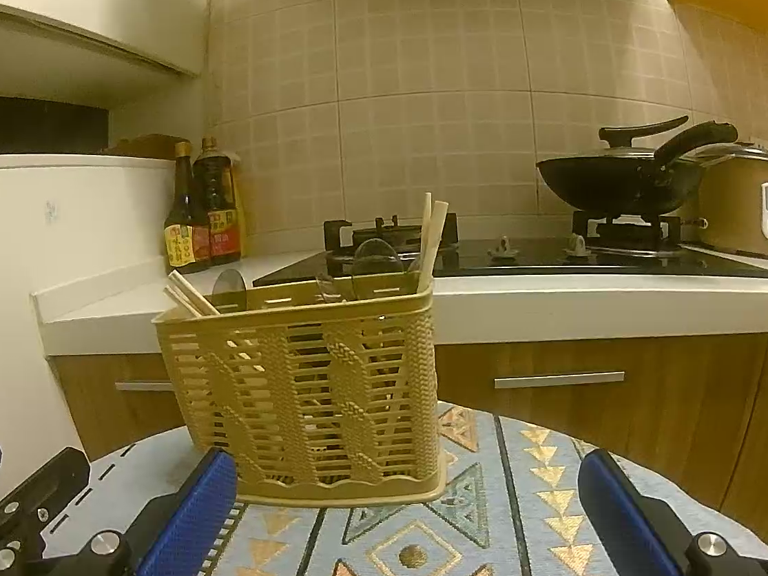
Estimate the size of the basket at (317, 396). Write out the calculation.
True size ≈ 16.1 cm
Opposite edges: (290, 283), (308, 506)
Size in pixels = √((308 − 290)² + (506 − 283)²) = 224 px
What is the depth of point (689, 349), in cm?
40.0
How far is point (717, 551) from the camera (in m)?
0.06
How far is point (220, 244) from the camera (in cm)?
81.4
